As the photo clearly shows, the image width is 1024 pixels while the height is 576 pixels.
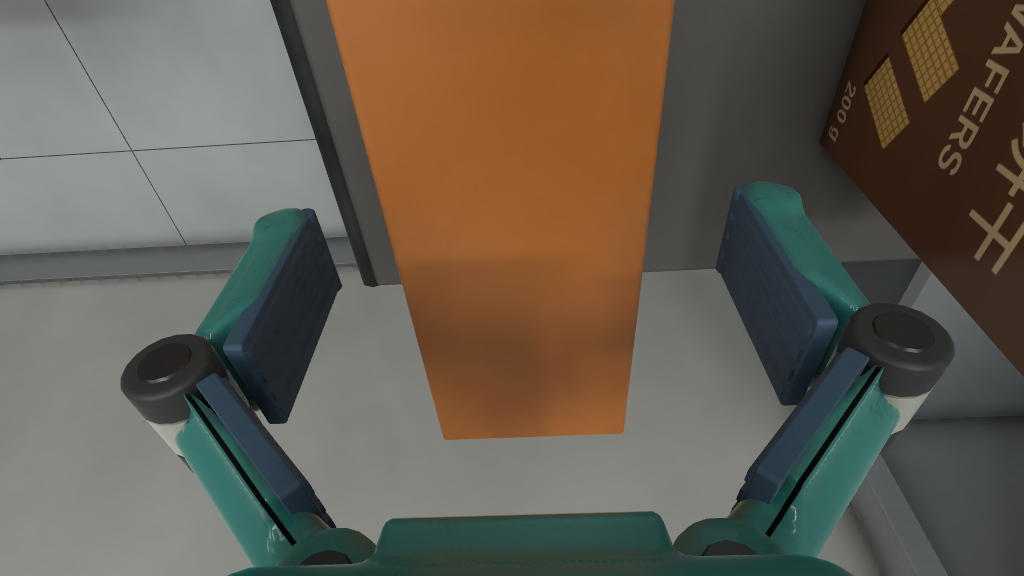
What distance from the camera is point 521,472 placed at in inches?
28.86

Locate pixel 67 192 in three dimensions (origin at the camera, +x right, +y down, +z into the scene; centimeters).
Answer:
(-86.7, -18.6, 107.7)

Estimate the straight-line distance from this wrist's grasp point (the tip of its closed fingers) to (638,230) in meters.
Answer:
0.031

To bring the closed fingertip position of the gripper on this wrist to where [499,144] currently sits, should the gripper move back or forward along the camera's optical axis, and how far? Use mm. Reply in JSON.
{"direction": "back", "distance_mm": 33}

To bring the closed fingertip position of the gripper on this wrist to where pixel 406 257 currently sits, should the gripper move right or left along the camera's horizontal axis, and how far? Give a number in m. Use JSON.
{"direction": "left", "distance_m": 0.026}

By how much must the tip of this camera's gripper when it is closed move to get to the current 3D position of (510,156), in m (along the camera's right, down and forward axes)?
(-0.003, -0.012, -0.031)

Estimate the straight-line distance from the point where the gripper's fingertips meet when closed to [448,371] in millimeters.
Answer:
41

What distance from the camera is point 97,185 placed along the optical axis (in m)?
1.066

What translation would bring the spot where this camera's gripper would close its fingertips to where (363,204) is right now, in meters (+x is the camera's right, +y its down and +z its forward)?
(-0.087, -0.035, 0.177)

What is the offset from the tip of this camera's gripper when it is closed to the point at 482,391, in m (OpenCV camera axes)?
(-0.011, 0.041, 0.017)

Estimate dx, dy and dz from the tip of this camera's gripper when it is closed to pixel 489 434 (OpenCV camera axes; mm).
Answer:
(-10, 57, 30)

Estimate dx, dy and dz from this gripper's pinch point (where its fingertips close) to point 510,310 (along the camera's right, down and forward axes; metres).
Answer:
(-0.003, 0.018, -0.004)

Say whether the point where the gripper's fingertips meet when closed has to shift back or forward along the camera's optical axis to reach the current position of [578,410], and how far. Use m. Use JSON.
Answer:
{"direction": "forward", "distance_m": 0.022}

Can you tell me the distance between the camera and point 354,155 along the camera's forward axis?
29.2 cm

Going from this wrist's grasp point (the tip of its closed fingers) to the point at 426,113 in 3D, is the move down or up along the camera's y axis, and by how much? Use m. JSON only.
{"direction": "up", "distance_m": 0.018}

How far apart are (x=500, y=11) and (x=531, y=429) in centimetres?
11.6

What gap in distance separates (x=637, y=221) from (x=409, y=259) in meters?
0.049

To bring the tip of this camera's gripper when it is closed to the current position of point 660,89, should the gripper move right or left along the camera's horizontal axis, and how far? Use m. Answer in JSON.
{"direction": "right", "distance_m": 0.023}

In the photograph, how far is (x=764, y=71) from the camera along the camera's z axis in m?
0.262

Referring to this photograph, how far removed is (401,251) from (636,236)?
50mm
